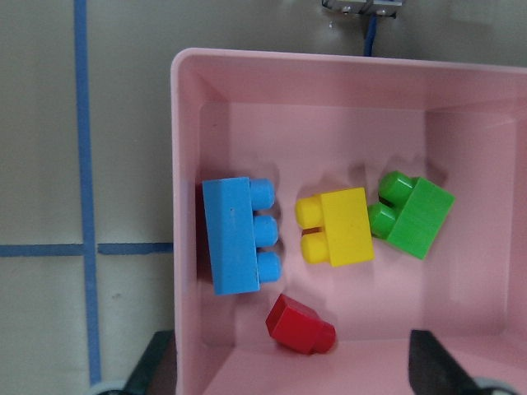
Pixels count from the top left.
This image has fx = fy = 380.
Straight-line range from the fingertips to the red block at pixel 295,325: 17 centimeters.
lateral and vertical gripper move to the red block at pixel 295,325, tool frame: 1 centimeter right; 7 centimeters down.
